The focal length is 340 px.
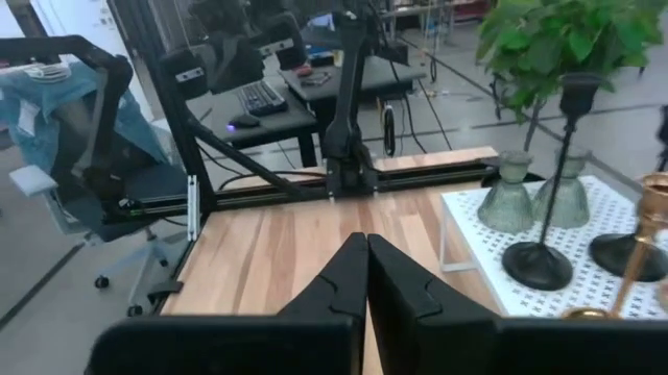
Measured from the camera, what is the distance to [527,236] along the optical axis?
0.42m

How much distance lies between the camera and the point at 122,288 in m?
1.86

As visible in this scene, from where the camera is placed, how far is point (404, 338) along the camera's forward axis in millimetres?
65

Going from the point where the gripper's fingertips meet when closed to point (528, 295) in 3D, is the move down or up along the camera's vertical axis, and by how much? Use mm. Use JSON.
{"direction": "down", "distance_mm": 90}

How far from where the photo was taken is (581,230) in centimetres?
41.6

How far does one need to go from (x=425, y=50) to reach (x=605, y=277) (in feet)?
16.35

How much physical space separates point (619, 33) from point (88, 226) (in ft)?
6.03

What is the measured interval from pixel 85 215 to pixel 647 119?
13.665ft

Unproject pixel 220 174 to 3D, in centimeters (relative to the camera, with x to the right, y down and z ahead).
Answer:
(-30.7, -4.1, 91.4)

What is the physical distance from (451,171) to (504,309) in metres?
0.56

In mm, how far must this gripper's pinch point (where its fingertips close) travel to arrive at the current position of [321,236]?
620

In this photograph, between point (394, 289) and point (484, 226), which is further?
point (484, 226)

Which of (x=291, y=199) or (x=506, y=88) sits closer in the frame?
(x=506, y=88)

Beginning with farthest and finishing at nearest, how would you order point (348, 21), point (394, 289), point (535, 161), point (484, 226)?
1. point (535, 161)
2. point (348, 21)
3. point (484, 226)
4. point (394, 289)

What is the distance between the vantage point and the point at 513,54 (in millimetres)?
448

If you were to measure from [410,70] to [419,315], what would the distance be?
4.455ft

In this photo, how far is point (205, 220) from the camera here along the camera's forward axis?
0.83 m

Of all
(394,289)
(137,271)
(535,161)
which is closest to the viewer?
(394,289)

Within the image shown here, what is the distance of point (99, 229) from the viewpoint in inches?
57.18

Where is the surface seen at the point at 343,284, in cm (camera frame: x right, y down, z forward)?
(0.2, 1.9, 6.9)

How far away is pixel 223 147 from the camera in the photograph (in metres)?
0.78

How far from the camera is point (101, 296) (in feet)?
6.00

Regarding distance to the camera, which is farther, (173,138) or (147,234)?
(147,234)

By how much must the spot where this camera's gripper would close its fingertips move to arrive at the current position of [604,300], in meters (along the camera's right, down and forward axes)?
(0.253, 0.090, 0.220)

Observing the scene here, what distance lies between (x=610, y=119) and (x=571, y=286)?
11.745 feet

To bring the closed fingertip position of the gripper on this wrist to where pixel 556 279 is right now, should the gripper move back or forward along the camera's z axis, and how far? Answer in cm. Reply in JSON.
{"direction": "forward", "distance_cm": 23.6}

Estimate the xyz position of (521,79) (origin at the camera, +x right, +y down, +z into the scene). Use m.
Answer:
(0.255, -0.151, 0.464)
